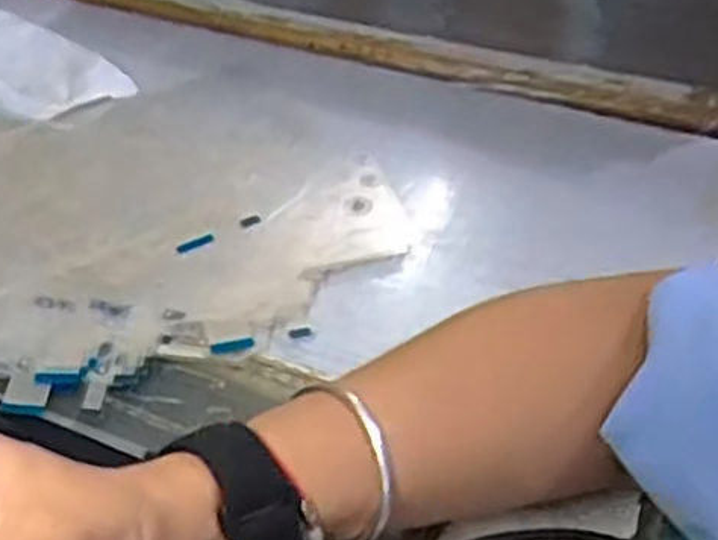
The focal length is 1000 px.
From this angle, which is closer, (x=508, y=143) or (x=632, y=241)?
(x=632, y=241)

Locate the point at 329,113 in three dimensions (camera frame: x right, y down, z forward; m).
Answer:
(-0.020, -0.092, 0.613)

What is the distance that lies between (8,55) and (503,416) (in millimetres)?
435

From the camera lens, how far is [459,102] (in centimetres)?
62.9

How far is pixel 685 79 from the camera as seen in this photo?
1.991ft

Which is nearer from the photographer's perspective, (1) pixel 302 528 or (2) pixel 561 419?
(1) pixel 302 528

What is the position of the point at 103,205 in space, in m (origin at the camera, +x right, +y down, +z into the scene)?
(-0.139, -0.036, 0.535)

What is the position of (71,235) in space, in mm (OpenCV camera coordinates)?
(-151, -19, 512)

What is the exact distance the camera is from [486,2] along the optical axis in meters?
0.628

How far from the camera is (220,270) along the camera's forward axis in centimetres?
50.4

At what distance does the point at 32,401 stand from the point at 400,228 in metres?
0.211

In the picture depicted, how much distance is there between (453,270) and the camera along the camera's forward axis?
1.689 ft

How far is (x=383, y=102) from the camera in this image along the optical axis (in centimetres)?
62.4

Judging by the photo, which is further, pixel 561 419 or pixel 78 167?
pixel 78 167

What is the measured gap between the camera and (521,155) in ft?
1.929

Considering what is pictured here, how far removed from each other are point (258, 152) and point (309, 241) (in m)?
0.090

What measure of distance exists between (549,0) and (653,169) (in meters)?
0.120

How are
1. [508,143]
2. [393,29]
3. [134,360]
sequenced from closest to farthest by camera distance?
[134,360] < [508,143] < [393,29]

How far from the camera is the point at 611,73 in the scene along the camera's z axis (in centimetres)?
62.3

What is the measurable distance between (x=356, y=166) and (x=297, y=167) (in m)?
0.032

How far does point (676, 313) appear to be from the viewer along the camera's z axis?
367 millimetres

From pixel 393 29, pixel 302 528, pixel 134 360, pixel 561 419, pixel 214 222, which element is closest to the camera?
pixel 302 528

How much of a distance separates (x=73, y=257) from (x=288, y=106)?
0.175m
